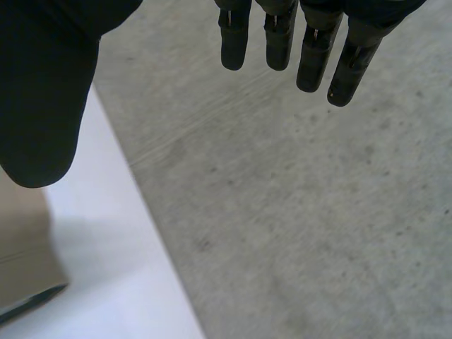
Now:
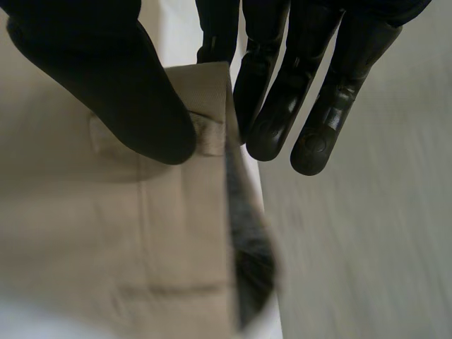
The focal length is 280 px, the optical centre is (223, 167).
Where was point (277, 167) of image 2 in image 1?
[166, 194]
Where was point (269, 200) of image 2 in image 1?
[168, 236]
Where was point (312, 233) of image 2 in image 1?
[227, 259]
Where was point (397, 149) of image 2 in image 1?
[283, 138]
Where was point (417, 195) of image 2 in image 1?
[316, 180]
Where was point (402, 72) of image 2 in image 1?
[263, 59]
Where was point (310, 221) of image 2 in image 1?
[220, 246]
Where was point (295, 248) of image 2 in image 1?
[214, 284]
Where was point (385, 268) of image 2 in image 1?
[311, 270]
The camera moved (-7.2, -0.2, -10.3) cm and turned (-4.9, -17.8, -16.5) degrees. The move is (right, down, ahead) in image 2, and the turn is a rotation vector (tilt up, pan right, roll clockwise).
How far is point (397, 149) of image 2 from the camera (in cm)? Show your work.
Same point in image 1: (283, 138)
Lens distortion: small
Corrected for the turn = (283, 138) rotated by (4.9, 17.8, 16.5) degrees = (395, 143)
Parallax in y = 143 - 149 = -6 px, too small to triangulate
Depth ≈ 53.5 cm
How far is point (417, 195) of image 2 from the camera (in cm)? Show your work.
Same point in image 1: (316, 180)
Lens distortion: small
Corrected for the turn = (316, 180) rotated by (4.9, 17.8, 16.5) degrees = (420, 200)
Parallax in y = 200 - 195 = 5 px, too small to triangulate
Depth ≈ 50.7 cm
